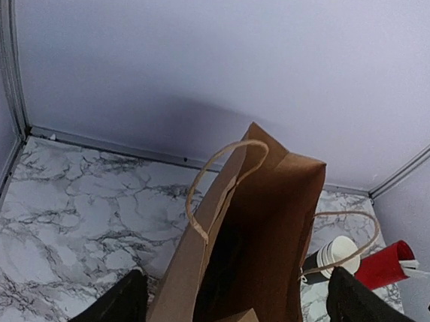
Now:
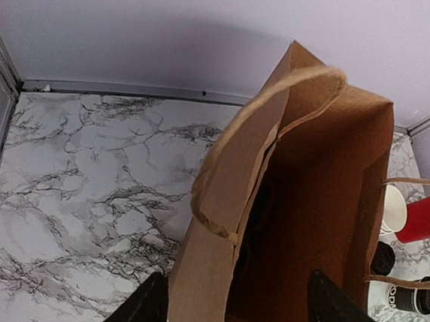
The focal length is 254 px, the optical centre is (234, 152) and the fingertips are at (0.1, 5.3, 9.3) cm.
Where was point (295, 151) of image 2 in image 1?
[256, 203]
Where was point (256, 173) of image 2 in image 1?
[221, 204]
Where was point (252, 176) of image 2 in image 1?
[218, 204]
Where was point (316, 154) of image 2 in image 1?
[273, 208]
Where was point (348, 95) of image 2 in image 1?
[291, 160]
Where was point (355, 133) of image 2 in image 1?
[300, 189]
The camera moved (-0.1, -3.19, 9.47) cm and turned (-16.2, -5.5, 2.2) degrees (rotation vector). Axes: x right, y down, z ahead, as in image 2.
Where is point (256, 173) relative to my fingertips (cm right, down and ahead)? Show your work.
Same point in image 1: (221, 204)
Lens distortion: small
Without the rotation = (221, 204) rotated by (16.2, 5.5, -2.2) degrees = (246, 131)
Parallax in y = 131 − 173 = -42 px
Pixels from centre = 131 − 152 = -21 px
Depth = (focal length × move down − pixels from centre × move ahead) ÷ parallax = (254 × (-3.19) − (-21) × 9.47) ÷ (-42) = (-810.26 − (-198.87)) ÷ (-42) = -611.39 ÷ (-42) = 14.6 cm
Right of the camera = (x − centre x) × depth ÷ focal length = (256 − 234) × 14.6 ÷ 254 = 1.3 cm
Down from the camera = (y − centre y) × depth ÷ focal length = (173 − 152) × 14.6 ÷ 254 = 1.2 cm
Offset = (right, down, depth) − fingertips = (1.3, 1.2, 14.6) − (0.1, 5.3, 9.3) = (1.2, -4.1, 5.3) cm
If I closed now, would that point be between the fingertips? no
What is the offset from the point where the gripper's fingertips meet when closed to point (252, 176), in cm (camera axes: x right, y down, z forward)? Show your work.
Same point in image 1: (218, 204)
Lens distortion: small
Without the rotation = (218, 204) rotated by (16.2, 5.5, -2.2) degrees = (243, 131)
Parallax in y = 131 − 176 = -45 px
Pixels from centre = 131 − 152 = -21 px
Depth = (focal length × move down − pixels from centre × move ahead) ÷ parallax = (254 × (-3.19) − (-21) × 9.47) ÷ (-45) = (-810.26 − (-198.87)) ÷ (-45) = -611.39 ÷ (-45) = 13.6 cm
Right of the camera = (x − centre x) × depth ÷ focal length = (252 − 234) × 13.6 ÷ 254 = 1.0 cm
Down from the camera = (y − centre y) × depth ÷ focal length = (176 − 152) × 13.6 ÷ 254 = 1.3 cm
Offset = (right, down, depth) − fingertips = (1.0, 1.3, 13.6) − (0.1, 5.3, 9.3) = (0.9, -4.0, 4.3) cm
If I closed now, would that point be between the fingertips? no
